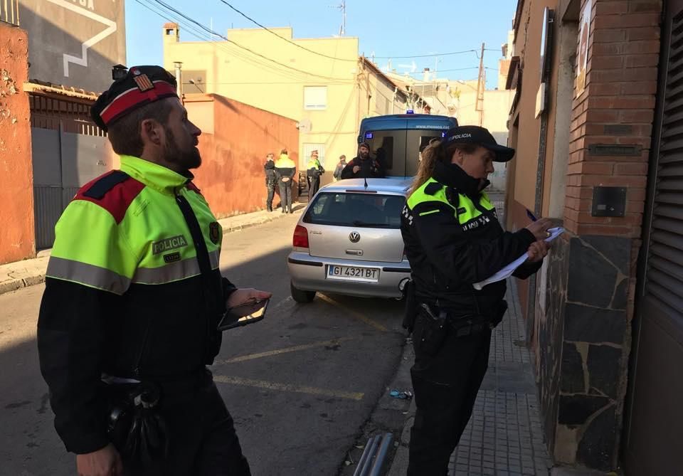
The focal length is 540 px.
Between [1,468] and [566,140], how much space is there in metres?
4.51

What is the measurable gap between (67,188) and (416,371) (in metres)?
9.50

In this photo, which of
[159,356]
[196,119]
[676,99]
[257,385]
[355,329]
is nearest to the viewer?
[159,356]

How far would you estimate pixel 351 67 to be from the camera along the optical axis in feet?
98.1

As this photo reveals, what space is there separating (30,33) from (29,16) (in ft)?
1.53

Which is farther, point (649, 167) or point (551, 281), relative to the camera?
point (551, 281)

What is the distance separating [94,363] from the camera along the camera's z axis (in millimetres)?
1530

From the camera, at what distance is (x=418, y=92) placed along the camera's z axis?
1903 inches

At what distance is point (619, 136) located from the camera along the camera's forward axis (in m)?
2.77

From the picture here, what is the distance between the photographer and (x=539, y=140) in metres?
5.37

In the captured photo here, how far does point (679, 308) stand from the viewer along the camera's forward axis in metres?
2.33

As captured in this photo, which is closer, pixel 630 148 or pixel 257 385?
pixel 630 148

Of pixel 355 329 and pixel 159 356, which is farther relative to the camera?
pixel 355 329

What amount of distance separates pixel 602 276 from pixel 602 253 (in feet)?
0.40

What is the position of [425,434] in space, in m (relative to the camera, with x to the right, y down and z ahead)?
(0.39, 0.91, 2.49)

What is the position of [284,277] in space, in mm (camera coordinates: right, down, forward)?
(-895, 623, 8391)

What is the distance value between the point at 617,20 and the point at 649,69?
0.30 meters

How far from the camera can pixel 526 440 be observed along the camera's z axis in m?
3.37

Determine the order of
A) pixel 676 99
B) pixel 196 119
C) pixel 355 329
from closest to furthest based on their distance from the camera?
pixel 676 99, pixel 355 329, pixel 196 119

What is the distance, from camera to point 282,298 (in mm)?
7172

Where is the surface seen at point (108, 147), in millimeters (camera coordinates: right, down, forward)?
(-4854, -1882, 11180)

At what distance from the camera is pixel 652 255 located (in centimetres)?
272

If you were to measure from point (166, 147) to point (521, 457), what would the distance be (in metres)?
2.68
